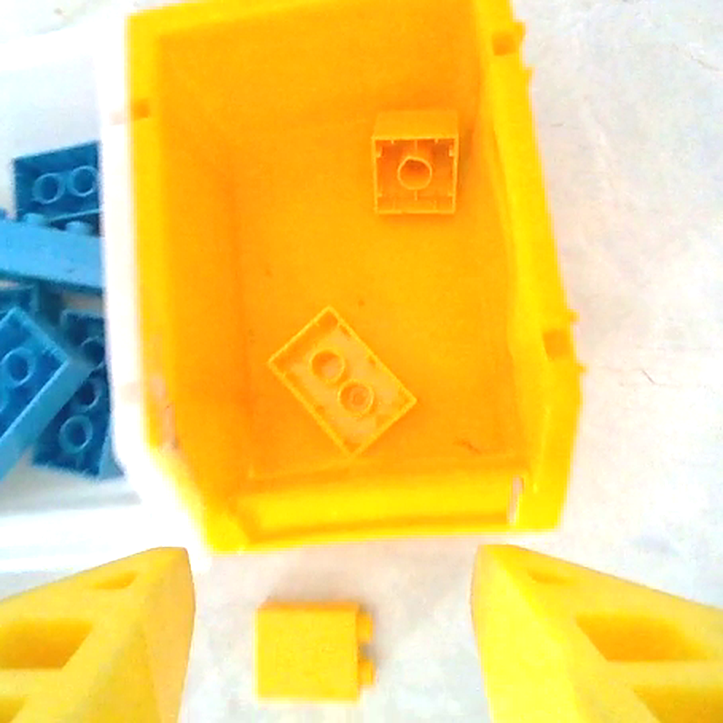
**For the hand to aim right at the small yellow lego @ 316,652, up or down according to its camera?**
down

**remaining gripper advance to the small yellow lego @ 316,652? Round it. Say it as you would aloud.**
three inches

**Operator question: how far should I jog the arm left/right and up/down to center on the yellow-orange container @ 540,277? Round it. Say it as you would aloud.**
two inches to the right; one inch up

